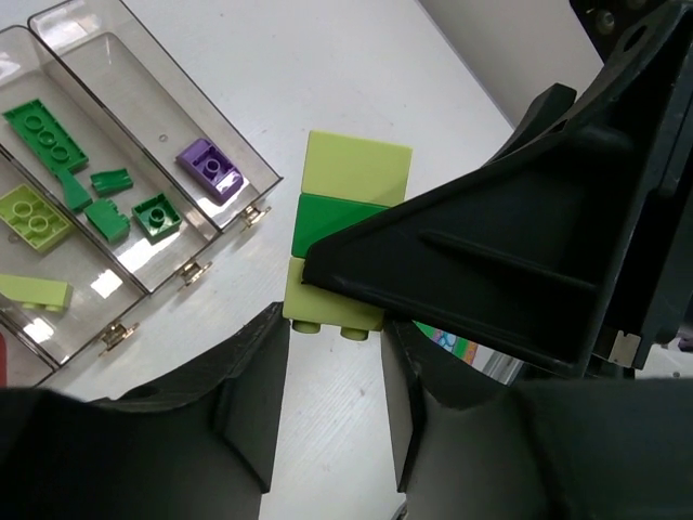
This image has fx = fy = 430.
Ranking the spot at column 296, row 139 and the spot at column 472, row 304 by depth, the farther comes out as the spot at column 296, row 139.
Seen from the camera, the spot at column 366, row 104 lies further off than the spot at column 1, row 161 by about 18.0 cm.
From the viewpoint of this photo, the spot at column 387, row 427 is 48.0 cm away.
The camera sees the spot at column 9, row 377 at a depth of 33.9 cm.
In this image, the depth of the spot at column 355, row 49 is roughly 54.5 cm.
